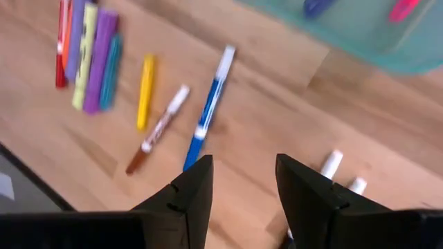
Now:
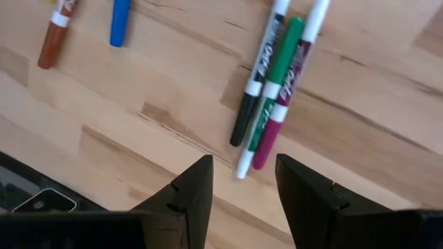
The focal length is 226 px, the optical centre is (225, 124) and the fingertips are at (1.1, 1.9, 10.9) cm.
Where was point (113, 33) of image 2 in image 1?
[188, 156]
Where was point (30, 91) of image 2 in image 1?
[113, 182]
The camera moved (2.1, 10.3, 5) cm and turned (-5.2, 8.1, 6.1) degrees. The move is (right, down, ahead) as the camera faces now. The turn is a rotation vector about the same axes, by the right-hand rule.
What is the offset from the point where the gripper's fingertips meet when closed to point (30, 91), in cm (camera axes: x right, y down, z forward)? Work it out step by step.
Same point in image 1: (113, 182)
Lens distortion: small
Corrected for the turn = (113, 182) rotated by (5.2, -8.1, -6.1) degrees = (80, 178)
Disparity in y = 178 - 91 = 87 px
Pixels from centre = 178 - 124 = 54 px
Depth = (focal length × move down - pixels from centre × move ahead) / disparity = (226 × 10.3 - 54 × 5) / 87 = (2327.8 - 270) / 87 = 2057.8 / 87 = 23.7 cm
Right of the camera ≈ -20.9 cm
Down from the camera ≈ -3.5 cm
Offset = (right, down, depth) - fingertips = (-20.9, -3.5, 23.7) - (1.1, 1.9, 10.9) = (-22.0, -5.4, 12.8) cm
Is that point where the fingertips would close? no
